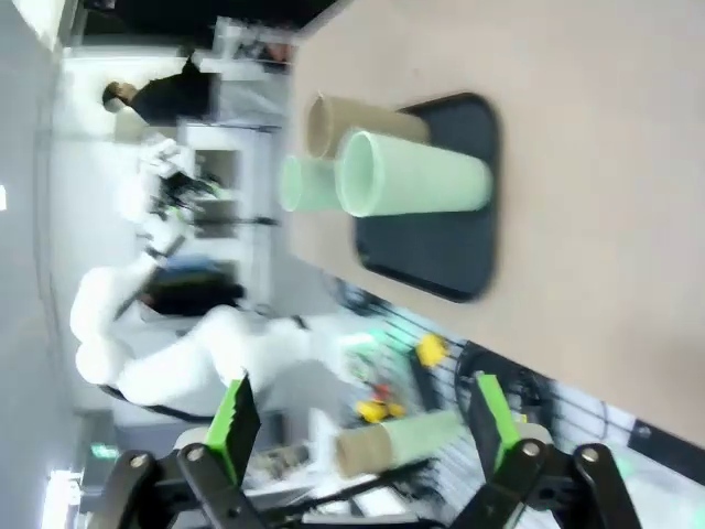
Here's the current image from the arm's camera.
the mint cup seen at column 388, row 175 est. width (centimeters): 7.4
